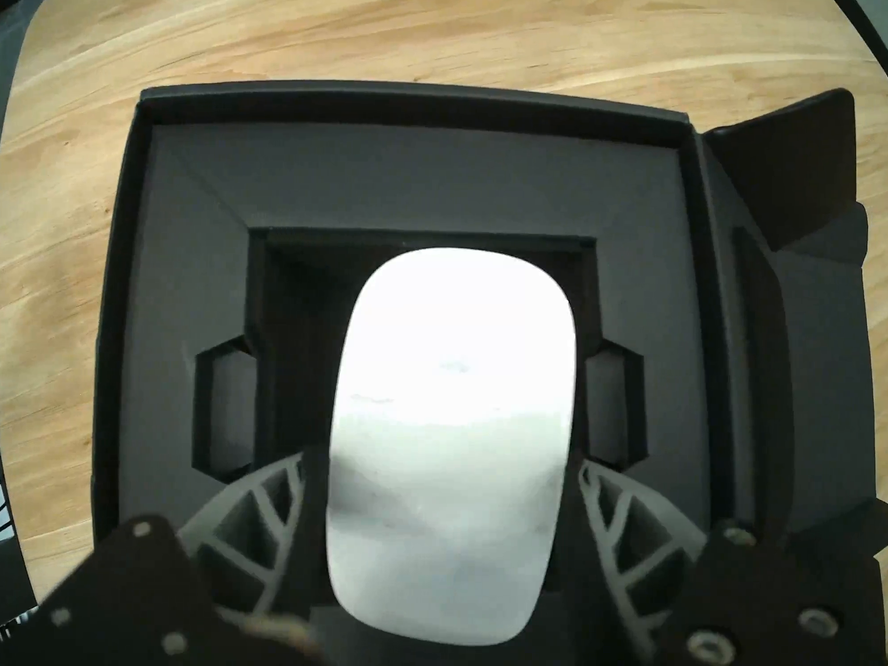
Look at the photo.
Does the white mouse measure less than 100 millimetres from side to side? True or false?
true
